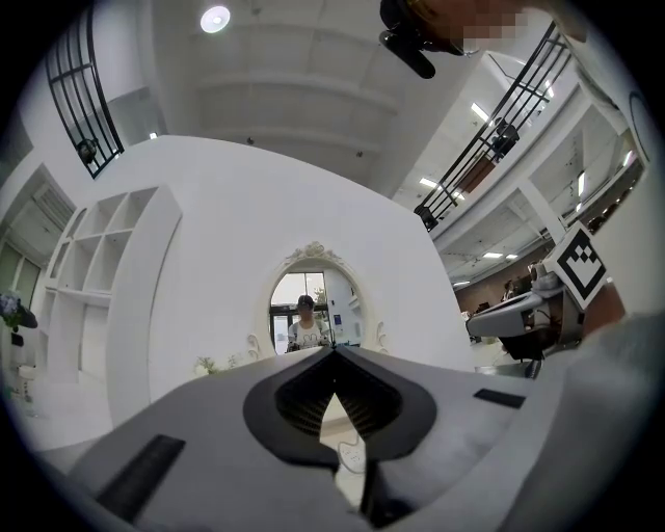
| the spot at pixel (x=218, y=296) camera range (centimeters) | 62 |
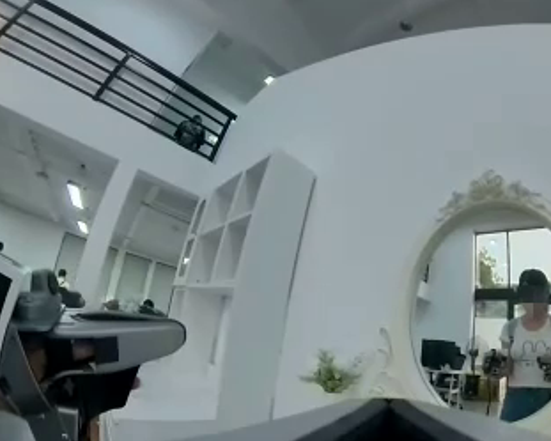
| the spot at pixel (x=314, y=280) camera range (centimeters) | 107 |
